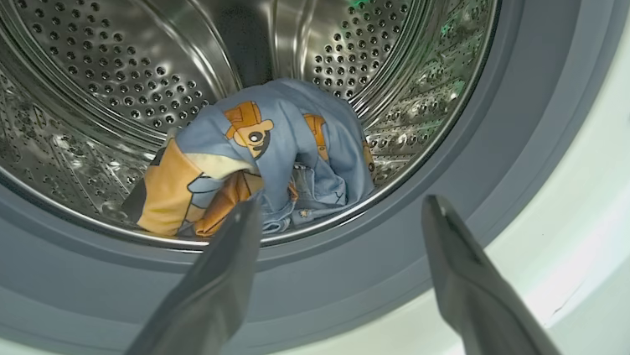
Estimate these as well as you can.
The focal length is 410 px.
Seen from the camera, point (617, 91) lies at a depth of 0.18m.
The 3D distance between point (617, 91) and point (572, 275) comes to 0.11m.
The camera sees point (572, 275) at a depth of 0.23m.
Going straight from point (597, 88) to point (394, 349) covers 0.18m.
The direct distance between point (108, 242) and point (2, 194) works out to 0.06m.
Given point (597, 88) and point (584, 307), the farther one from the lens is point (584, 307).
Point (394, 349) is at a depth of 0.25m.
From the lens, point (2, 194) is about 0.21m away.
